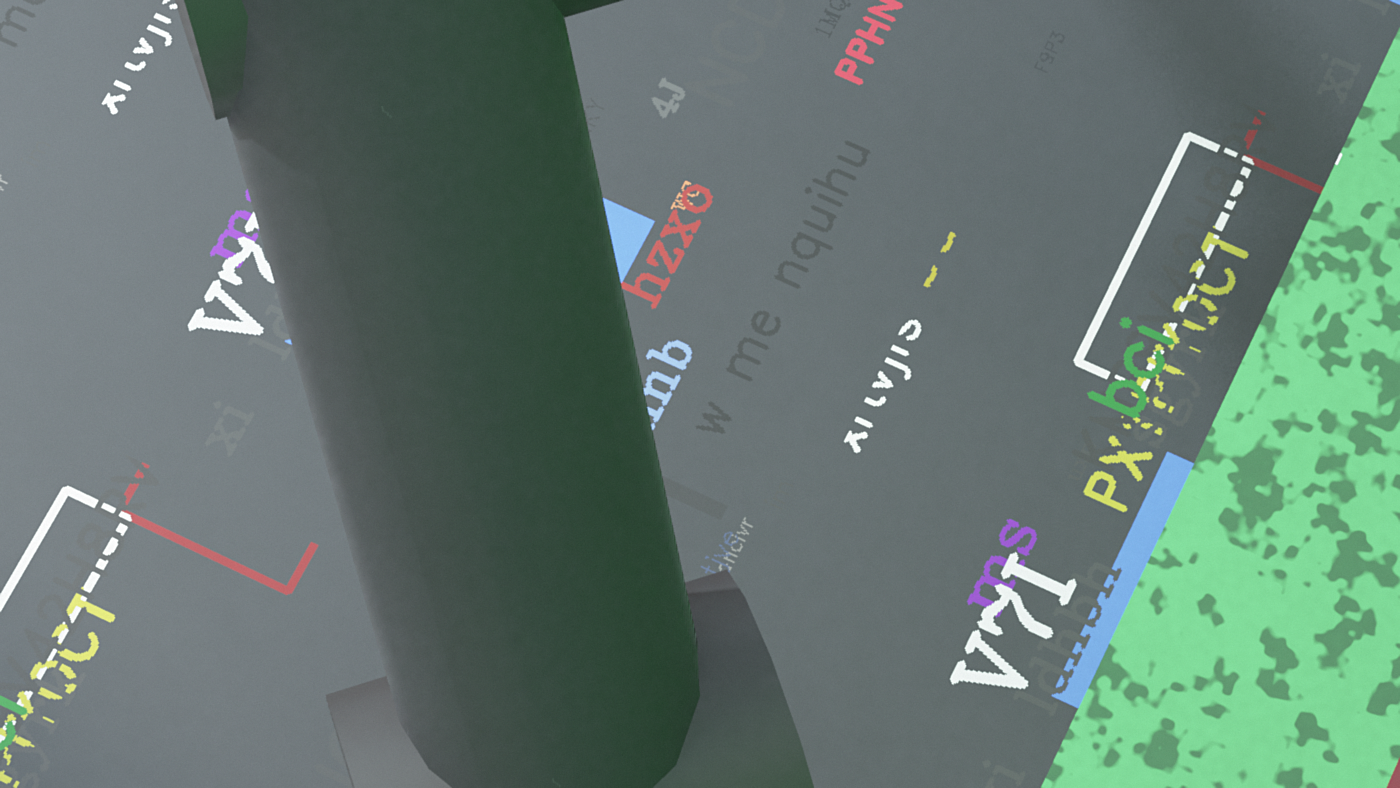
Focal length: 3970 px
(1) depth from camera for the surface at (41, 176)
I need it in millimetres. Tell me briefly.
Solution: I'd estimate 763mm.
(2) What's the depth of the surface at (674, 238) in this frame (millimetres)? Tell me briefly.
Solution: 759mm, roughly.
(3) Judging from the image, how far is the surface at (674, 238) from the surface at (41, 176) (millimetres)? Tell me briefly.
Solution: Close to 123mm.
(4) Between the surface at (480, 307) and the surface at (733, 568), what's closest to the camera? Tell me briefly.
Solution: The surface at (480, 307) is nearer.
